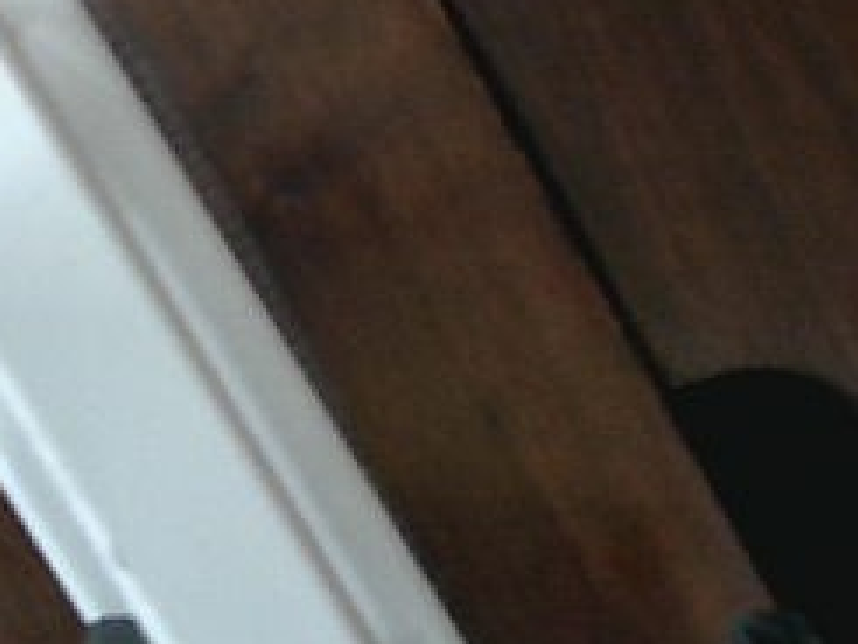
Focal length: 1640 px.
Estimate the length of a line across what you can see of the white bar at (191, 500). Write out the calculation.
Actual size ≈ 2.9 cm
Edge pixels: (64, 579), (327, 418)
Apparent size = sqrt((327 - 64)^2 + (579 - 418)^2) = 308 px
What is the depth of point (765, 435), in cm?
16.8
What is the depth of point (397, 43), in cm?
16.2
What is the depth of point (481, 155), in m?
0.163
